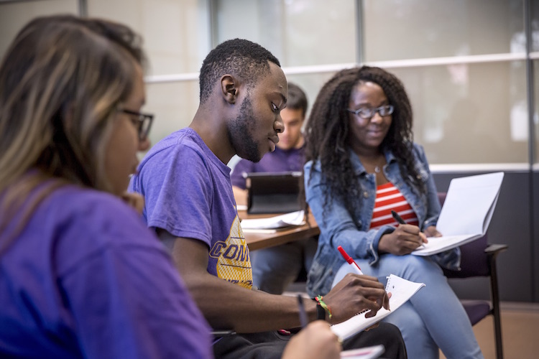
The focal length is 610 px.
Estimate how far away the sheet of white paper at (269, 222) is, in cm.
263.1
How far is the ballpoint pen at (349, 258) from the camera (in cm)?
164.7
